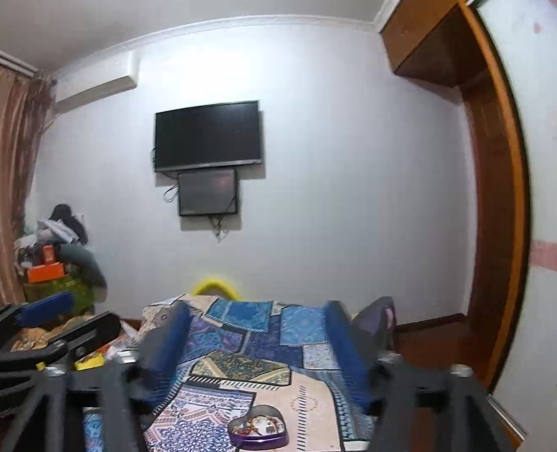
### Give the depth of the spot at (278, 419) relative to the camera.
About 37 centimeters from the camera.

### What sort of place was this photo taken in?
It was taken indoors, in a room with a high ceiling and pale walls.

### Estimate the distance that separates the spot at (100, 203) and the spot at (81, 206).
The distance is about 21 centimeters.

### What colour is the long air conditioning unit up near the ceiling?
The air conditioning unit is white.

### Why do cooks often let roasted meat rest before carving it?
So it keeps more of its juices

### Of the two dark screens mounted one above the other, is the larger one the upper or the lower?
Upper

